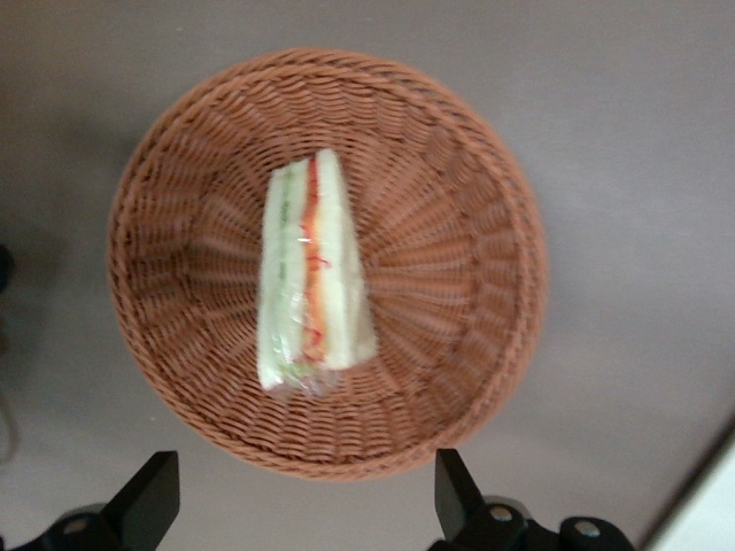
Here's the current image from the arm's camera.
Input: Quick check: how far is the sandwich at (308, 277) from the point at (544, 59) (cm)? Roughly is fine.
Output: About 22 cm.
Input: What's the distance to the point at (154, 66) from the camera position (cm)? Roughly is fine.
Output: Around 32 cm.
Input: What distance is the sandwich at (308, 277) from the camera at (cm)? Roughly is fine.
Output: About 25 cm.
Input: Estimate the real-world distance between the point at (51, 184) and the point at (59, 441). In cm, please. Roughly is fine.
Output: Best guess: 24 cm.
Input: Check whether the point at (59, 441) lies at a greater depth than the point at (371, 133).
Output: Yes
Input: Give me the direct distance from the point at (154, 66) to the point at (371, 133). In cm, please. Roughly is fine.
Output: 17 cm or so.
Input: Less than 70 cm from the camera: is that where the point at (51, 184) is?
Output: Yes
